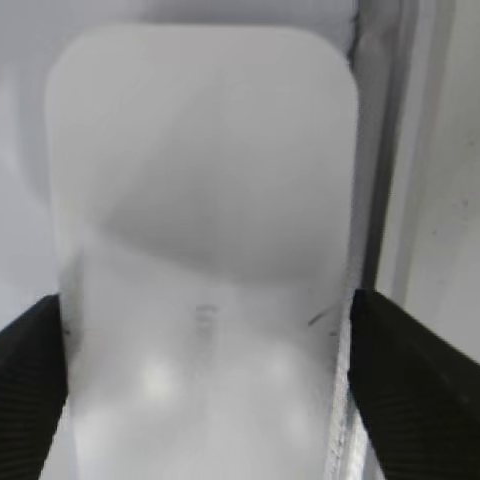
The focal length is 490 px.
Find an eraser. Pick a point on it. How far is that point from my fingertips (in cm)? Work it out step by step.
Where the fingertips would meet: pixel (209, 324), depth ≈ 12.1 cm
Eraser: pixel (203, 221), depth ≈ 10.2 cm
Forward = object depth - fingertip depth = 10.2 - 12.1 = -1.9 cm
Right of the fingertips ≈ -0.1 cm
Down from the fingertips ≈ -2.5 cm
Total distance = sqrt(forward^2 + right^2 + down^2) = sqrt((-1.9)^2 + (-0.1)^2 + (-2.5)^2) = 3.1 cm
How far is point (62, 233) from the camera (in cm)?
10.4
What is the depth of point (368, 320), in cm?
10.8
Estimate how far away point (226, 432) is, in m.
0.117
